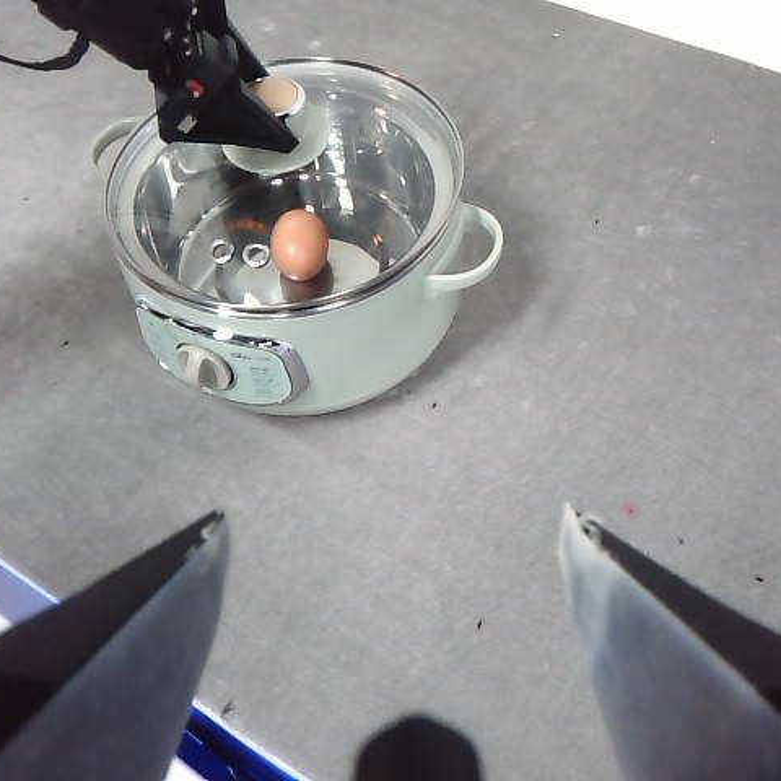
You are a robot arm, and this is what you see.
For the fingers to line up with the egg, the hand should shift 7 cm left.
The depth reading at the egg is 52 cm.
